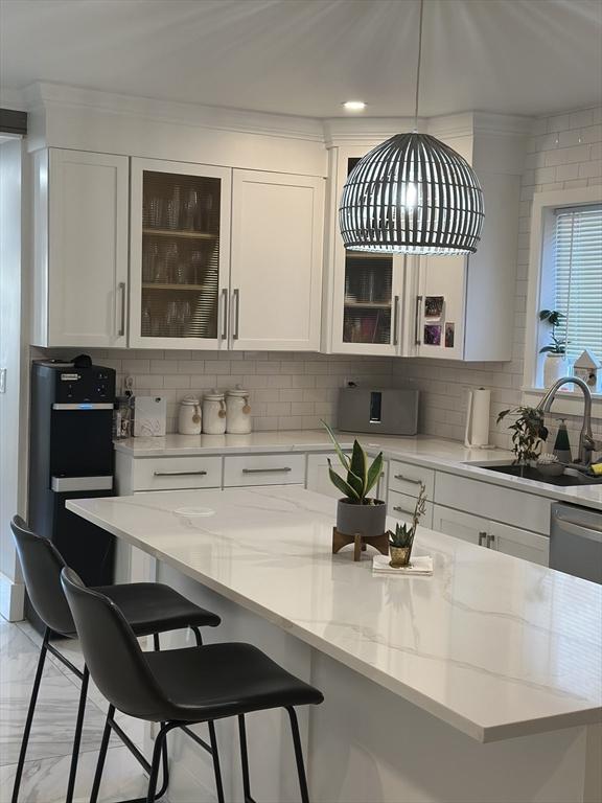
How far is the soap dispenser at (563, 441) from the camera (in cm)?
464.5
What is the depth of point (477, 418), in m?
5.18
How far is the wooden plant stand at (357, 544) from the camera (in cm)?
274.6
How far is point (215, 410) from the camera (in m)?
5.36
